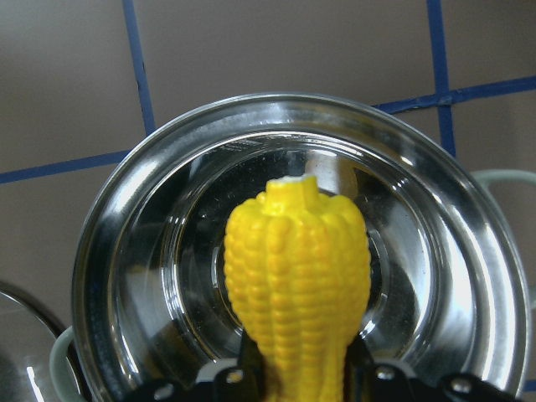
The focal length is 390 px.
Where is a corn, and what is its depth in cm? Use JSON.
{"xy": [296, 268], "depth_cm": 11.4}
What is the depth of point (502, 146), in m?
0.287
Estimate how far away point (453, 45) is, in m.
0.286
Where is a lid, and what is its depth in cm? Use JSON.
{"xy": [153, 190], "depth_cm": 22.3}
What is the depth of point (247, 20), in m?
0.309
